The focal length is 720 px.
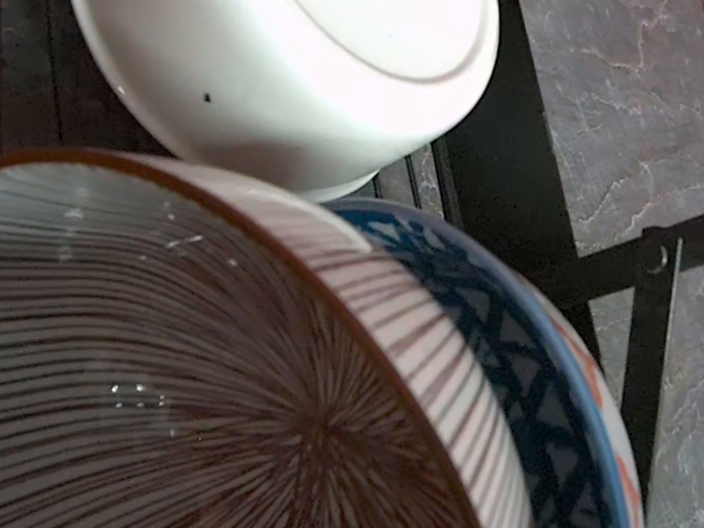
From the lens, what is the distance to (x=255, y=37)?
15.3cm

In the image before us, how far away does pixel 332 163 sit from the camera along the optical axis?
176mm

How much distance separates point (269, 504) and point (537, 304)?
64mm

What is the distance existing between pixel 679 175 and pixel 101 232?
406mm

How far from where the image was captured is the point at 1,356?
0.139 meters

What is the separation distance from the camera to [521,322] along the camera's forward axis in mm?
121

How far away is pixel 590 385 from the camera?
0.393 feet

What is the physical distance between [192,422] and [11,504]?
0.102ft

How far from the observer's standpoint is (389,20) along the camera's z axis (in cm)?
17.2

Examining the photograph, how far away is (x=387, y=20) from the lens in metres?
0.172

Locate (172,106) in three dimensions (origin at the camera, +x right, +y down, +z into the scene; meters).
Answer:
(-0.040, -0.035, 0.177)

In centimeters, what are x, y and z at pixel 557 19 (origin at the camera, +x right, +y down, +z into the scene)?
(11.7, -12.9, 38.5)

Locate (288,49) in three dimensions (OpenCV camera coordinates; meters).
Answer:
(-0.012, -0.042, 0.154)

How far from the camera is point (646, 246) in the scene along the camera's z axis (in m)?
0.185

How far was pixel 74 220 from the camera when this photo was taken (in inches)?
4.85
